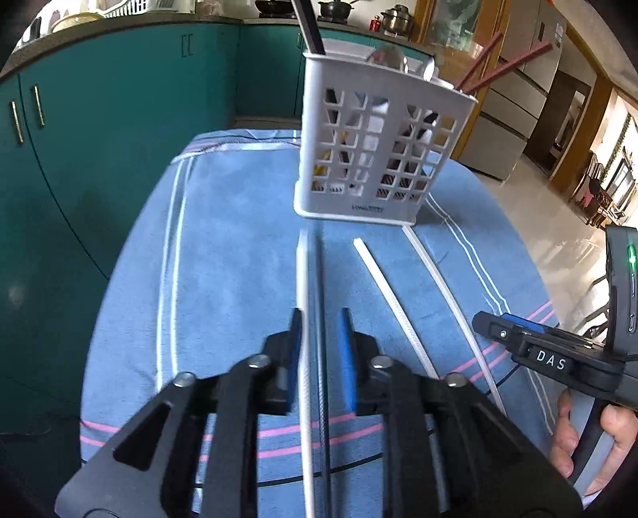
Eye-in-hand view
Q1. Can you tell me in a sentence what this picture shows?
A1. A white slotted basket of utensils and several thin sticks sit on a blue-covered surface in a kitchen, with black gripper jaws in the foreground.

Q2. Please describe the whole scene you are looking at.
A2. My black gripper jaws reach toward thin light and dark sticks lying on a blue cover with white and pink stripes, near a white basket holding utensils. A hand at the right holds another gripper device. Teal cabinets, a counter with pots and a shiny floor are in the background.

Q3. What distance separates the black chopstick at x=321, y=319 from the camera (cm)? Round it.
A3. About 18 centimeters.

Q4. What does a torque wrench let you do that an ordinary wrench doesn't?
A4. It lets you tighten a bolt or nut to a specific, measured torque.

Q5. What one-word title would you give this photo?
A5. Kitchen

